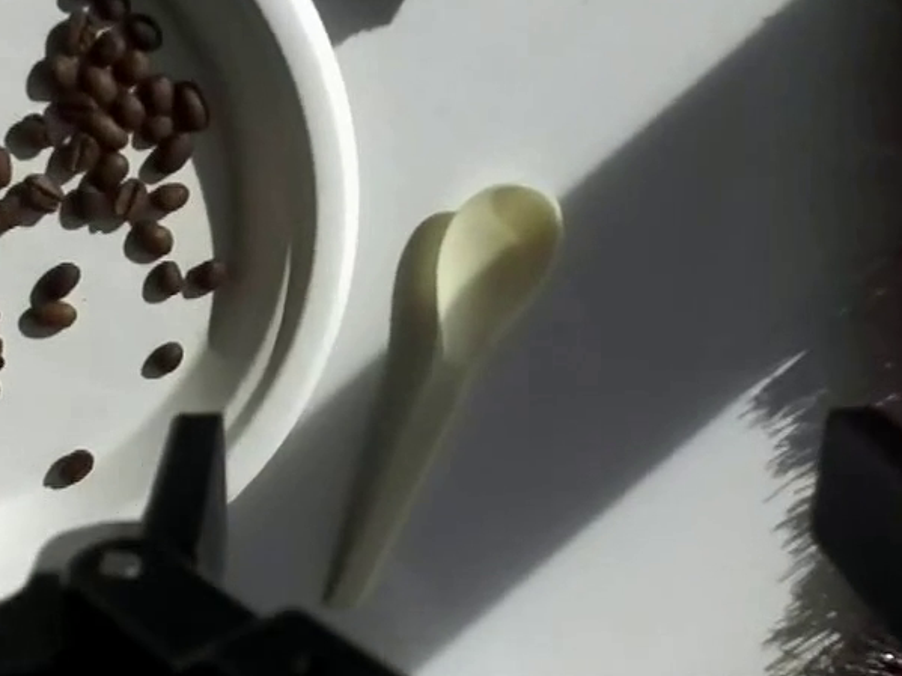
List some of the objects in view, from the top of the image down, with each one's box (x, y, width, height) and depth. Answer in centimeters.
- cream plastic spoon: [325, 185, 238, 423]; 31.9 cm
- brown coffee bean: [145, 260, 40, 41]; 29.5 cm

